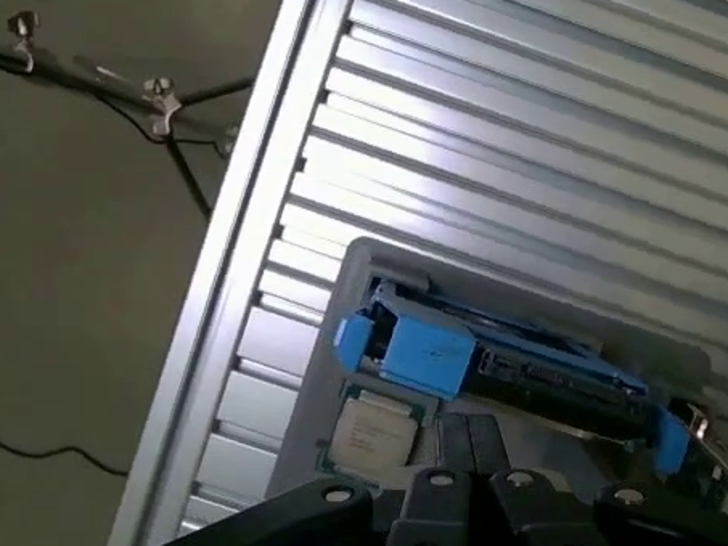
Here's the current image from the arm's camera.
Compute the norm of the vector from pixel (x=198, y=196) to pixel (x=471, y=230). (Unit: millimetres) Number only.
762
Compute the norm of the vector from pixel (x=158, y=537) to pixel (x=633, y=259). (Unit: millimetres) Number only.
322
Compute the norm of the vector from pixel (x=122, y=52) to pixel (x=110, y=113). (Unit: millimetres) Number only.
120
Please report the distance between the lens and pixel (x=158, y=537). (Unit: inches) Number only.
15.2
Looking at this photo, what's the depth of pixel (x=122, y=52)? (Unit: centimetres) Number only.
122.7
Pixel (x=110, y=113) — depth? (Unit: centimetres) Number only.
122.7
